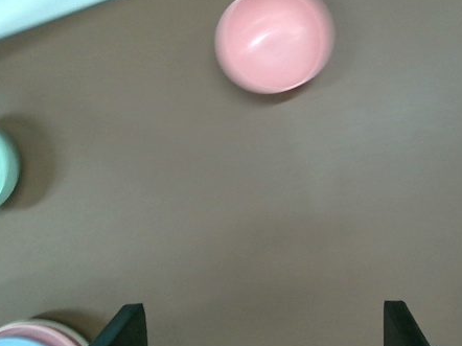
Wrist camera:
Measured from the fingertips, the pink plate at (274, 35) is 443 mm away.
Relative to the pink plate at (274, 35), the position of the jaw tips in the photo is lower.
